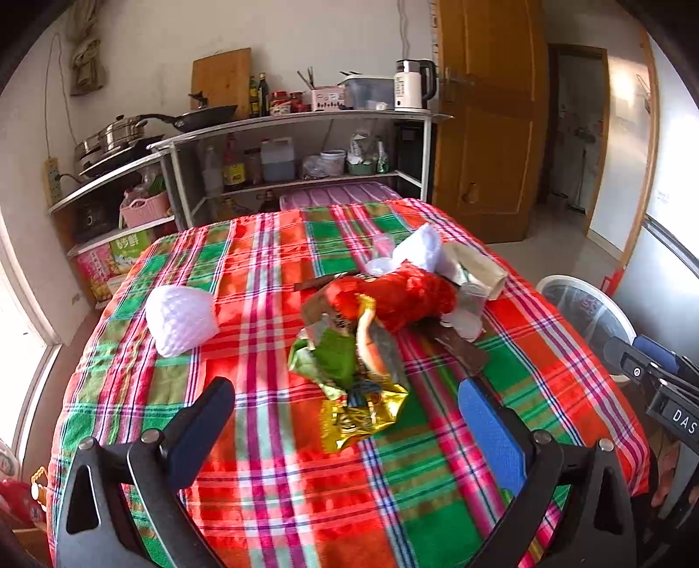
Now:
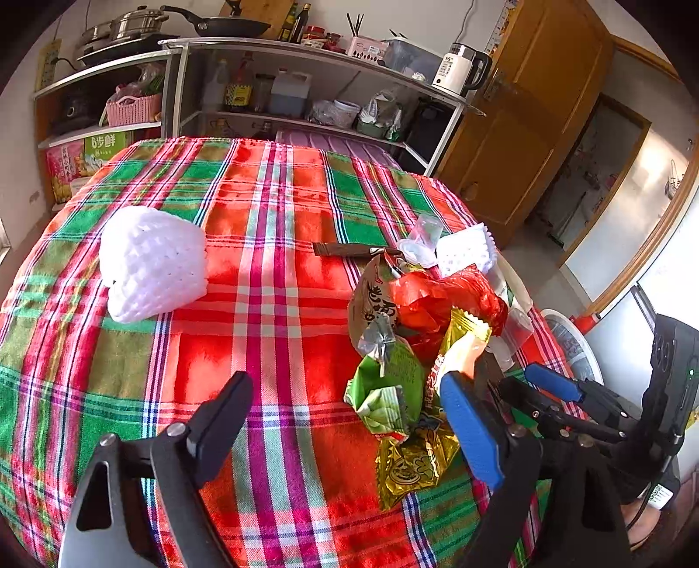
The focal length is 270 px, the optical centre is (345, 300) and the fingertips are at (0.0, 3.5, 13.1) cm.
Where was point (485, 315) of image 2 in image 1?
[413, 296]
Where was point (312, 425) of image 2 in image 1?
[290, 400]
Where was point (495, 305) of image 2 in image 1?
[420, 285]
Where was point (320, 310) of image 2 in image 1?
[299, 327]
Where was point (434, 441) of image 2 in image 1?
[379, 400]
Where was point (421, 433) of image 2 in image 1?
[365, 395]
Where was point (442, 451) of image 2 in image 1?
[386, 407]
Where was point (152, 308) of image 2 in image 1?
[183, 343]
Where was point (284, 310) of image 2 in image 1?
[272, 332]
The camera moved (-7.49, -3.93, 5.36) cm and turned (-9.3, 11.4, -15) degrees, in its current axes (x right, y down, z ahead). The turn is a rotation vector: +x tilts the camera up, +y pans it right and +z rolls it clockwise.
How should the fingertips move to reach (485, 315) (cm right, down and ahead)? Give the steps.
Same point in image 1: (413, 296)
Lens distortion: too large to triangulate
Depth by eye ≈ 15.7 cm
Right of the camera ≈ 9.0 cm
Down from the camera ≈ 0.9 cm
Offset = (right, down, depth) - fingertips = (9.0, 0.9, 15.7) - (0.0, 3.5, 13.1) = (9.0, -2.6, 2.6) cm
If I closed now, would that point be between the fingertips? no
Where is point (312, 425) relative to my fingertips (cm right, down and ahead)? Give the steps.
Same point in image 1: (290, 400)
Lens distortion: small
With the camera's turn undone = (290, 400) rotated by (9.3, -11.4, 15) degrees = (215, 333)
Shift in x = 215 - 312 = -97 px
Pixels from centre = 215 - 345 = -130 px
Depth = (focal length · move right - pixels from centre · move ahead) / shift = (270 · (-7.49) - (-130) · 5.36) / (-97) = (-2022.3 - (-696.8)) / (-97) = -1325.5 / (-97) = 13.7 cm
Right of the camera ≈ -1.8 cm
Down from the camera ≈ 6.8 cm
Offset = (right, down, depth) - fingertips = (-1.8, 6.8, 13.7) - (0.0, 3.5, 13.1) = (-1.8, 3.3, 0.6) cm
If I closed now, would that point be between the fingertips? no
